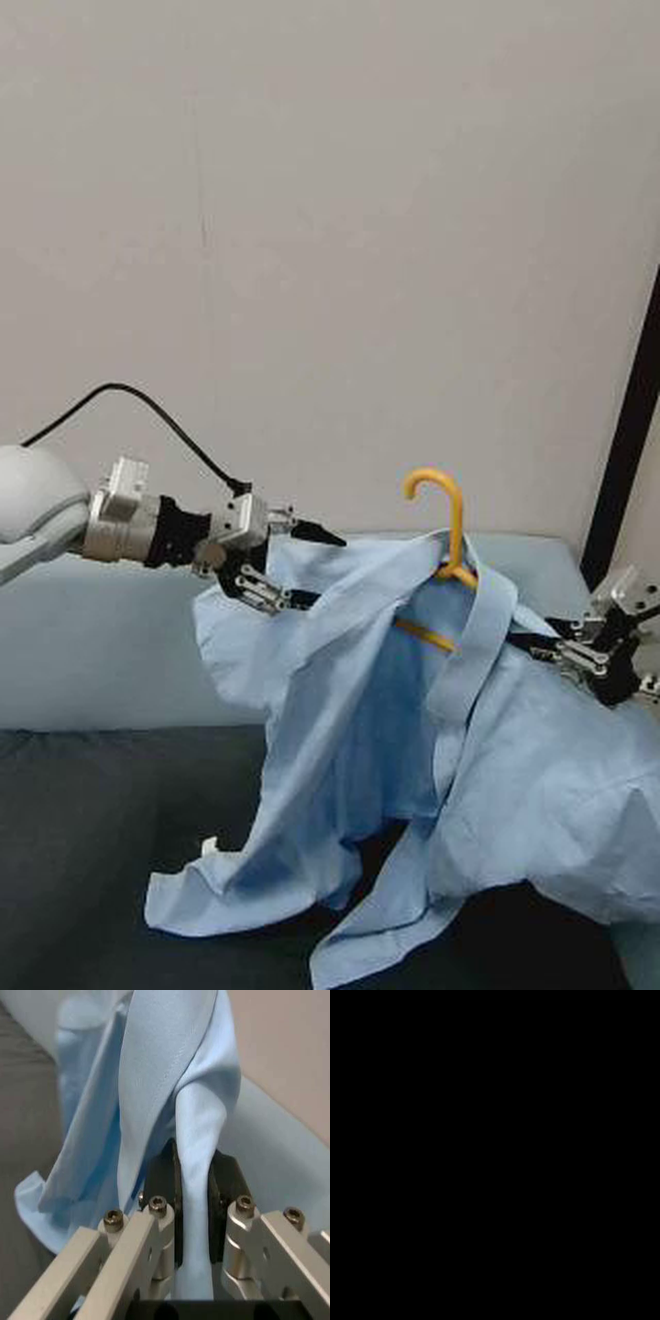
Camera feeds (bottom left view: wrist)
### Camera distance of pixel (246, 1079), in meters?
0.623 m from the camera.

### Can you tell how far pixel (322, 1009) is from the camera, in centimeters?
It's 48.4 cm away.

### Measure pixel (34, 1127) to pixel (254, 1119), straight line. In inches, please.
They're about 31.4 in apart.

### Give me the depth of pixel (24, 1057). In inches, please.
Roughly 40.8 in from the viewpoint.

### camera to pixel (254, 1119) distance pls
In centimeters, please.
Roughly 63.1 cm from the viewpoint.

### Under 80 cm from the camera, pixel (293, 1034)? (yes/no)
yes

